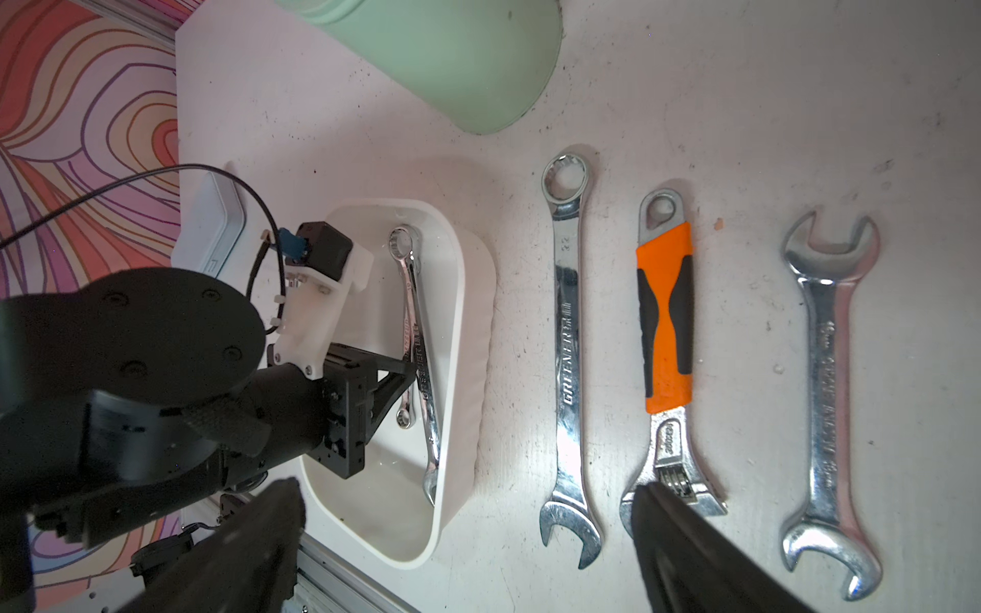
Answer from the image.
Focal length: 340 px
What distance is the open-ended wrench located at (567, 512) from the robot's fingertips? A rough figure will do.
18 centimeters.
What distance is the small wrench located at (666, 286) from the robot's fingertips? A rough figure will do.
16 centimeters.
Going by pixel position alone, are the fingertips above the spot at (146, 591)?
Yes.
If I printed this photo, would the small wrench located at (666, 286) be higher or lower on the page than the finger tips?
Higher.
